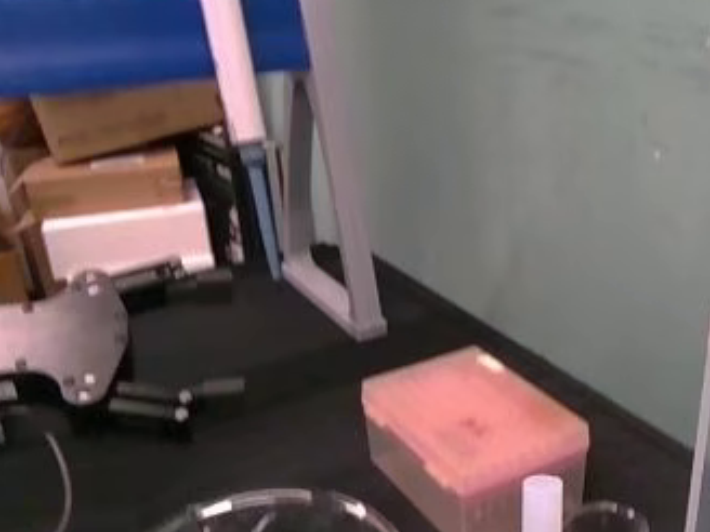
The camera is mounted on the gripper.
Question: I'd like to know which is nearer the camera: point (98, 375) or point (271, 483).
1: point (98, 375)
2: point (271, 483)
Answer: 1

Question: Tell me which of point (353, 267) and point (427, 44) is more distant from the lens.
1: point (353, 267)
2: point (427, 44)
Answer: 2

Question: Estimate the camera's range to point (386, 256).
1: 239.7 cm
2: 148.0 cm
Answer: 2

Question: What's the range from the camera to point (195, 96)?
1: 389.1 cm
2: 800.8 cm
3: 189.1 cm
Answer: 3

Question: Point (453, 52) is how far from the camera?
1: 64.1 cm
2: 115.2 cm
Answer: 2

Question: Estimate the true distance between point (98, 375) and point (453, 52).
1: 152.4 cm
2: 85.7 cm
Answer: 2

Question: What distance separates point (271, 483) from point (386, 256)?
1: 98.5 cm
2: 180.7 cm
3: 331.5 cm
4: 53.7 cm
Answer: 1

